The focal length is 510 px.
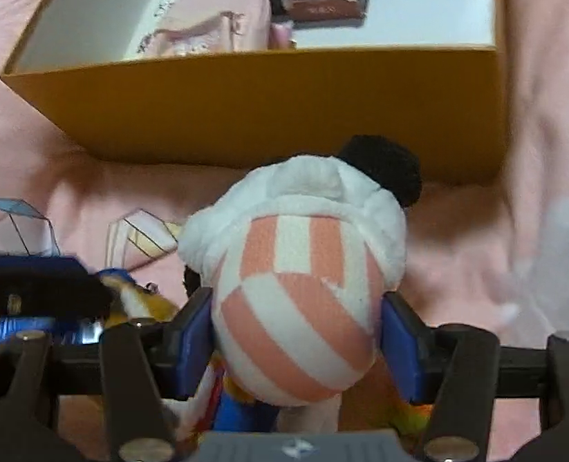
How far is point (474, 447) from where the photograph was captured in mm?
60

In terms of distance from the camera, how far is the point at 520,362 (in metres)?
0.086

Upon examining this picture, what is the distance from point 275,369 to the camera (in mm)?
120

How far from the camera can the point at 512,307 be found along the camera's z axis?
22.5cm

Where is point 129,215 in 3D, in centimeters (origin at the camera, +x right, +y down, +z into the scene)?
(-10.2, -0.9, 33.6)

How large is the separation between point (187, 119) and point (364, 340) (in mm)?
200

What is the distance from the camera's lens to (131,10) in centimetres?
39.4

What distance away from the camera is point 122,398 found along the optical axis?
72mm

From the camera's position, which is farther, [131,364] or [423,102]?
[423,102]

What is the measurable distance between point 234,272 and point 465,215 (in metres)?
0.180

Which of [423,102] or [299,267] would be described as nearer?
[299,267]

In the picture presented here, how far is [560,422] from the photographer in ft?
0.203

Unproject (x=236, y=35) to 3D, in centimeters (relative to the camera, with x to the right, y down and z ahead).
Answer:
(-3.1, -12.2, 31.0)

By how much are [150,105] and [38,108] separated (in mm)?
103

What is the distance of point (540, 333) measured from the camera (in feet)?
0.667

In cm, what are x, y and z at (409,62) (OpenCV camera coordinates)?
(4.9, -6.6, 19.5)

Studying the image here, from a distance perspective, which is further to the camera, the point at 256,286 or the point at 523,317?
the point at 523,317

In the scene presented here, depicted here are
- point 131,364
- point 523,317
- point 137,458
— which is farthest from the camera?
point 523,317

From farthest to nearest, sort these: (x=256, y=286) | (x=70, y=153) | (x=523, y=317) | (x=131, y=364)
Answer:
(x=70, y=153)
(x=523, y=317)
(x=256, y=286)
(x=131, y=364)

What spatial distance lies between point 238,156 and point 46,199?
6.02 inches

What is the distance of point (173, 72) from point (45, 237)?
0.179 meters

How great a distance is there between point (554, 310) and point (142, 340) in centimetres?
17.5

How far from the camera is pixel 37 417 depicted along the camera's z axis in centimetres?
6.7
